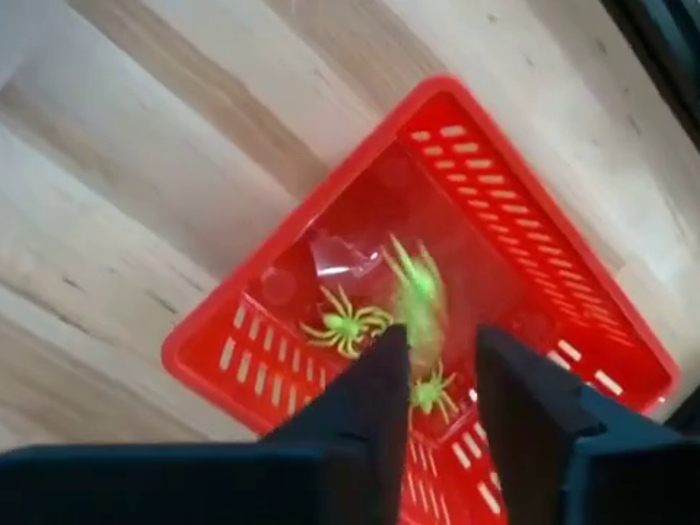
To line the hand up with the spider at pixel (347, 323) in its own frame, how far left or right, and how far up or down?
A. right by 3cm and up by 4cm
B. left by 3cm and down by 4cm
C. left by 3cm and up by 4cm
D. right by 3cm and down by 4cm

B

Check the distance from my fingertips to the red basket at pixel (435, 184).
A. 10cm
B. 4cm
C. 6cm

A

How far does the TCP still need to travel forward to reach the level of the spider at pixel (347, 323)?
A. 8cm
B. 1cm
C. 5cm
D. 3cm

A

